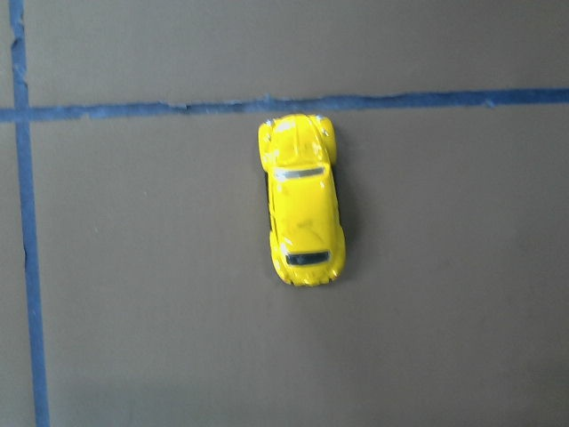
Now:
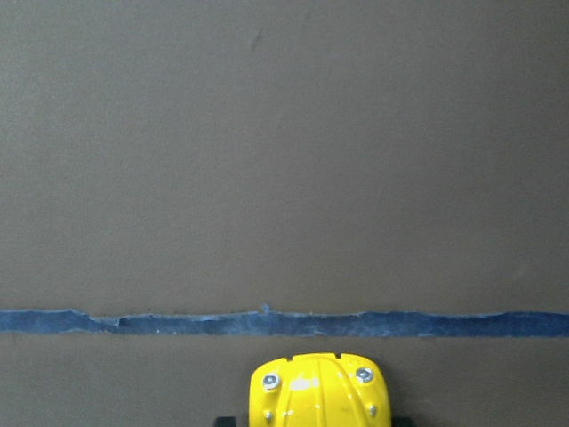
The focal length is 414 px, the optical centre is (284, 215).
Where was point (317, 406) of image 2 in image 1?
[293, 130]
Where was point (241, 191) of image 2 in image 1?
[251, 29]
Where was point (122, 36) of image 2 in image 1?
out of view
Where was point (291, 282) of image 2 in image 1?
[281, 80]
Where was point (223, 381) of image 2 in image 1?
[244, 138]
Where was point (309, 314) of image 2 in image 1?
[292, 98]
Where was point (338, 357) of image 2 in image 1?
[306, 115]
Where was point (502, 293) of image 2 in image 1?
[404, 81]
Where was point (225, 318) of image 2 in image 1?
[244, 102]
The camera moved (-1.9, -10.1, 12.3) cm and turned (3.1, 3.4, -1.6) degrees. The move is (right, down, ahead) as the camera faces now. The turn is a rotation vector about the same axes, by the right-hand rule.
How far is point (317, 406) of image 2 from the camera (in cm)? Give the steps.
In image 1: (293, 130)
Lens distortion: small
Without the rotation = (293, 130) rotated by (-3.1, -3.4, 1.6) degrees = (270, 153)
Parallax in y = 153 - 406 = -253 px
Pixels from centre = 153 - 215 = -62 px
Depth = (focal length * move down - pixels from centre * move ahead) / parallax = (414 * (-10.1) - (-62) * 12.3) / (-253) = (-4181.4 - (-762.6)) / (-253) = -3418.8 / (-253) = 13.5 cm
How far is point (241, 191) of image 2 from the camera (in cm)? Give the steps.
In image 1: (251, 29)
Lens distortion: small
Without the rotation = (251, 29) rotated by (-3.1, -3.4, 1.6) degrees = (232, 53)
Parallax in y = 53 - 191 = -138 px
Pixels from centre = 53 - 215 = -162 px
Depth = (focal length * move down - pixels from centre * move ahead) / parallax = (414 * (-10.1) - (-162) * 12.3) / (-138) = (-4181.4 - (-1992.6)) / (-138) = -2188.8 / (-138) = 15.9 cm
